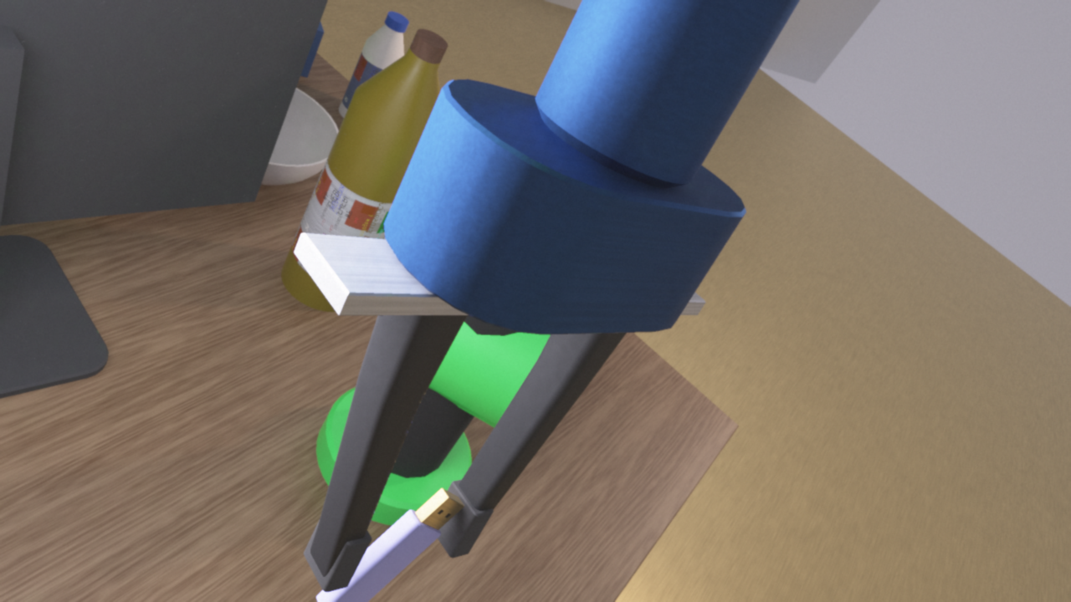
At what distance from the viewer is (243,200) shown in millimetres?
770

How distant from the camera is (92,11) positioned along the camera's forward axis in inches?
21.44

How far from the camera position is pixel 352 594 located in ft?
0.864

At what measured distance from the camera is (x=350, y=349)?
85.7cm

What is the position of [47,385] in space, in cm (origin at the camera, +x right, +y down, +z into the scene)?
(-39.2, 6.8, 66.1)

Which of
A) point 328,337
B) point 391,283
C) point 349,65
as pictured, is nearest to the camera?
point 391,283

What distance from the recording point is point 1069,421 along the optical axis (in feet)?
11.198

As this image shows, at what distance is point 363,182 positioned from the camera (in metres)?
0.776

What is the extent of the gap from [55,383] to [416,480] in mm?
304

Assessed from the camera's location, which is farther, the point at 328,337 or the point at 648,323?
the point at 328,337

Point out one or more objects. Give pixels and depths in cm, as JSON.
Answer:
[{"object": "bottle", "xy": [369, 157], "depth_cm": 76.0}]

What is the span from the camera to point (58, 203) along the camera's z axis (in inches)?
25.20

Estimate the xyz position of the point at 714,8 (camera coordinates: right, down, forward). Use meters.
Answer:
(0.037, -0.061, 0.171)

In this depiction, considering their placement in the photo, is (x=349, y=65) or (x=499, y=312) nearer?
(x=499, y=312)

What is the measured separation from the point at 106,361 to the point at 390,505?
27.0cm

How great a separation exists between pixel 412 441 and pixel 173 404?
0.210 m

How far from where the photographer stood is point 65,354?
683 mm

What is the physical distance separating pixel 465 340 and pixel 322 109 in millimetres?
538
